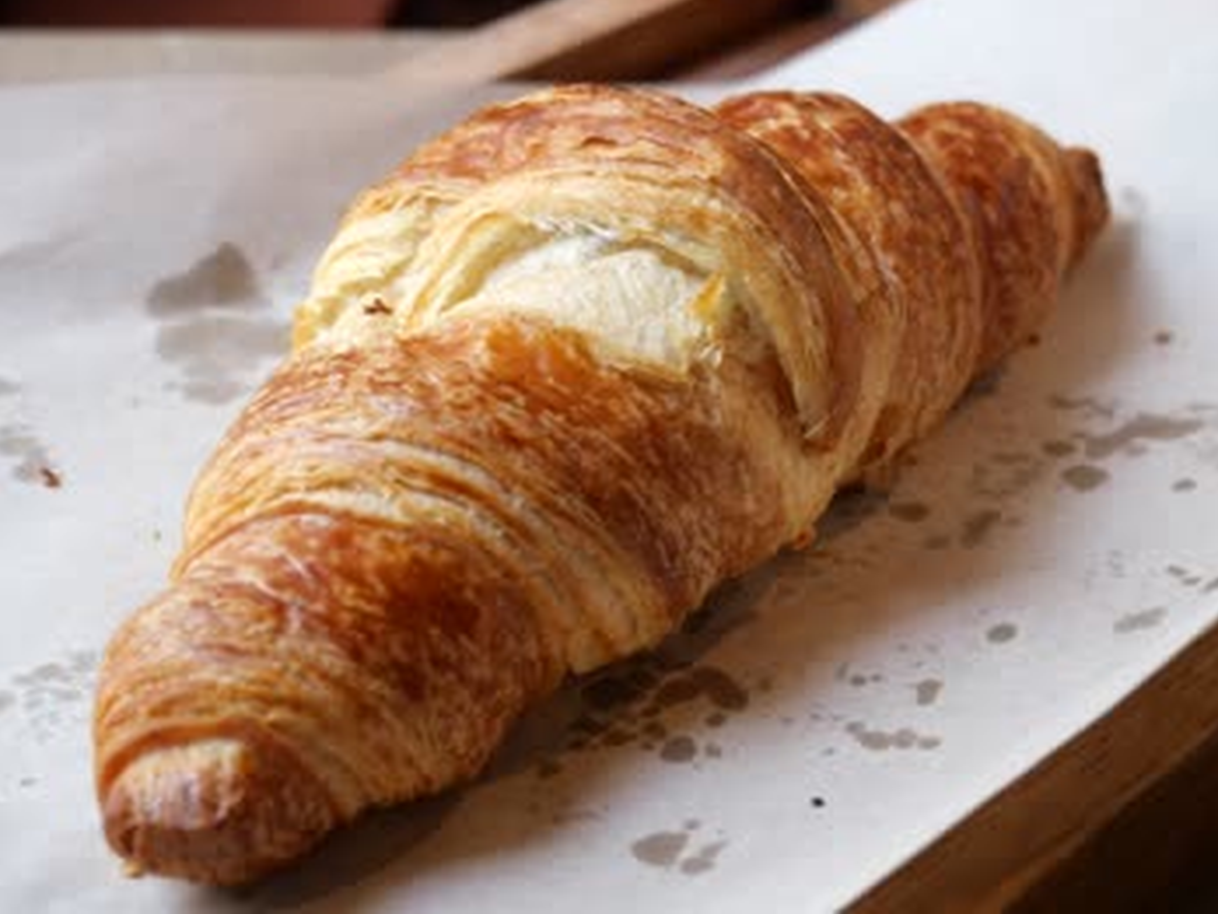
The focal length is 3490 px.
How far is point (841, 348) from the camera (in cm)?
44.5
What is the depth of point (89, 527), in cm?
47.1
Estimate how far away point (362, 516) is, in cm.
41.3
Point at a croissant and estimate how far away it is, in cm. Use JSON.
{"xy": [558, 435], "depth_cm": 42.4}
